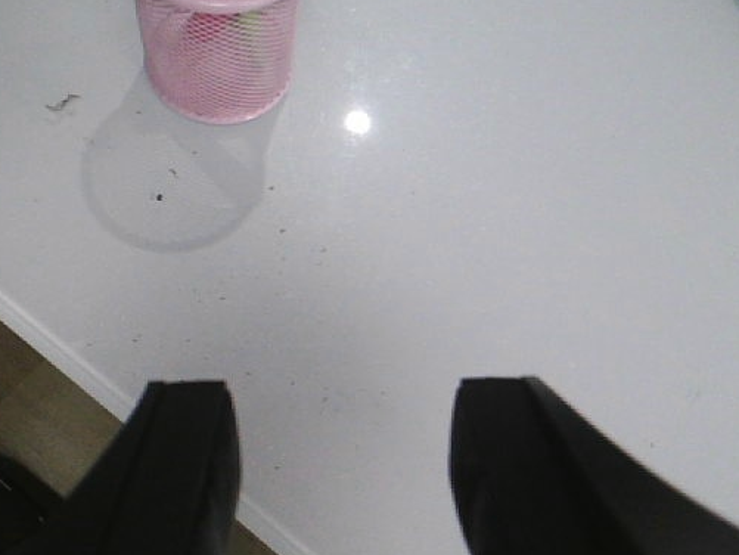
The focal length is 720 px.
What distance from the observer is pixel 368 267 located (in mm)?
379

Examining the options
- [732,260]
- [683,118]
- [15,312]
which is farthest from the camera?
[683,118]

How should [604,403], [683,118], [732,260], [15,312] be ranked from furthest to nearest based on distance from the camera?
[683,118]
[732,260]
[604,403]
[15,312]

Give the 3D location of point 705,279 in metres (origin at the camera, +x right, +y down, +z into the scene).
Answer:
(0.183, 0.001, 0.411)

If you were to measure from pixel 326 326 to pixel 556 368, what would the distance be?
119mm

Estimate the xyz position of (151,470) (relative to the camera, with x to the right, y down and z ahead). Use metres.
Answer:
(-0.027, 0.024, 0.091)

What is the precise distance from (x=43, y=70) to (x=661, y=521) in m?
0.392

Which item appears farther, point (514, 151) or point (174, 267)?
point (514, 151)

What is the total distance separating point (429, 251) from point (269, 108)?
0.389ft

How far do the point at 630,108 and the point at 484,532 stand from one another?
39.4cm

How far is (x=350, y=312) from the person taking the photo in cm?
36.9

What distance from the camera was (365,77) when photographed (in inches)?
16.45

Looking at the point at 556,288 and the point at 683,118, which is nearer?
the point at 556,288

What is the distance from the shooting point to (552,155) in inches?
16.62

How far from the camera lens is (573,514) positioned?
90 millimetres

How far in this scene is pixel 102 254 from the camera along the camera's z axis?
0.355m

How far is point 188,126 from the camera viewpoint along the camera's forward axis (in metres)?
0.387

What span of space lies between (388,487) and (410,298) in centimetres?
9.3

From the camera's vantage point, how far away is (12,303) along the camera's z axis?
33.9 cm

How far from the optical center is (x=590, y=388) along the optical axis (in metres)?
0.378

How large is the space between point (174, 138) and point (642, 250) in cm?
26.3

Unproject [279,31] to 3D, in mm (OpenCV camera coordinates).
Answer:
(-43, -117, 339)
